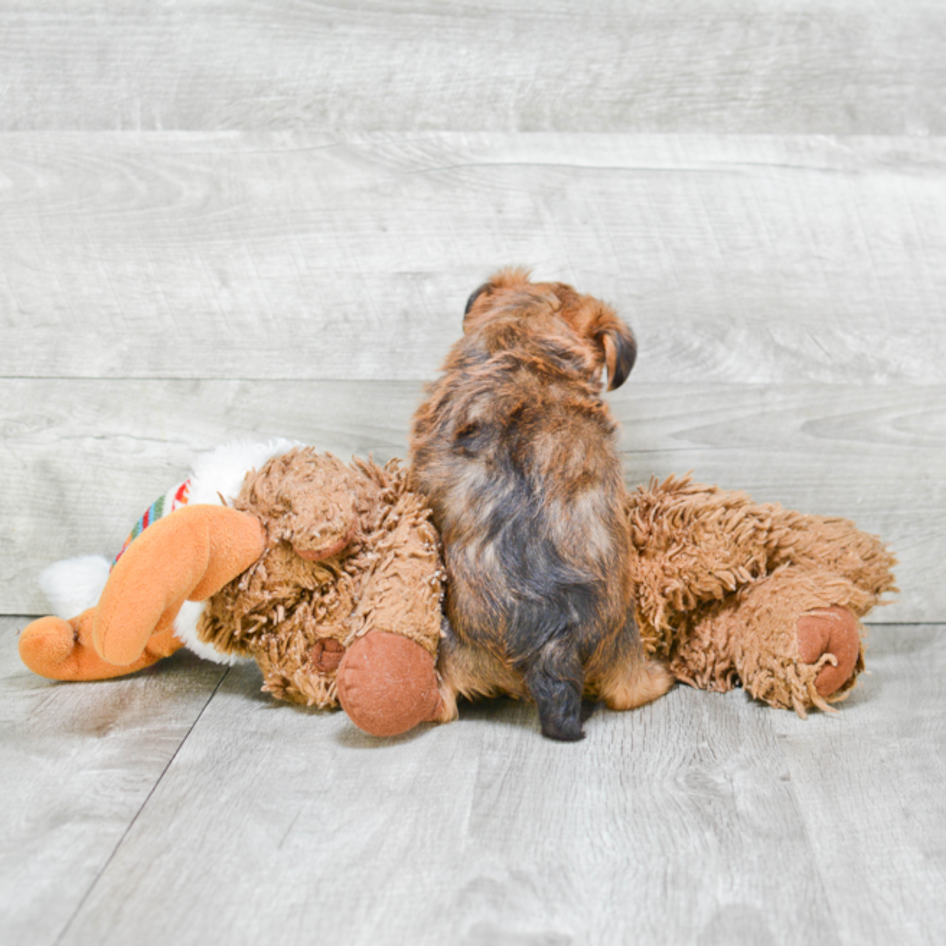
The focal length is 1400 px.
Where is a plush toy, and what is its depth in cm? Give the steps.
Position in the image: (379, 586)
Edges: (48, 578), (891, 586)
Span in the image = √((891 − 48)² + (586 − 578)²) = 843 px
Real span ≈ 43.2 cm
Distance from the camera = focal length × real span ÷ span in the image = 1400 × 43.2 ÷ 843 = 71.7 cm
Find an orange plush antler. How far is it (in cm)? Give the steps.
Position in the image: (146, 594)
Edges: (42, 675), (253, 516)
Span in the image = √((253 − 42)² + (675 − 516)²) = 264 px
Real span ≈ 12.6 cm
Distance from the camera = focal length × real span ÷ span in the image = 1400 × 12.6 ÷ 264 = 66.8 cm
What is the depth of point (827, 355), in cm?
83.4
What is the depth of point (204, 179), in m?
0.81
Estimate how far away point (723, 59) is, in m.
0.81
